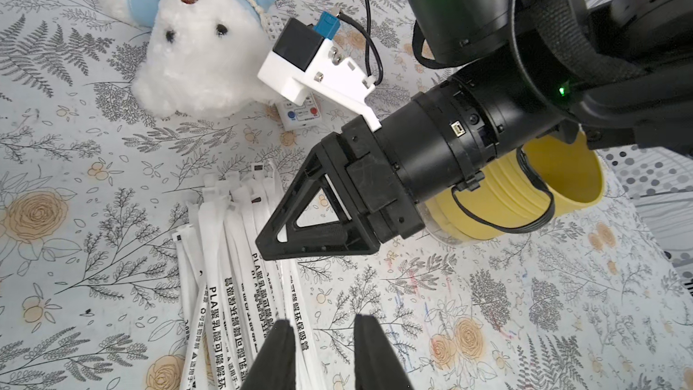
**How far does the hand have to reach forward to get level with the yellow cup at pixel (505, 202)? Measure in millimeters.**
That'd be 173 mm.

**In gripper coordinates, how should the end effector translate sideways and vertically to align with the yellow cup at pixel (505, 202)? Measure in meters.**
Move the gripper 0.17 m to the right and 0.08 m down.

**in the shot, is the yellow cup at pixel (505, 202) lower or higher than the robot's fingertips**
The yellow cup at pixel (505, 202) is higher in the shot.

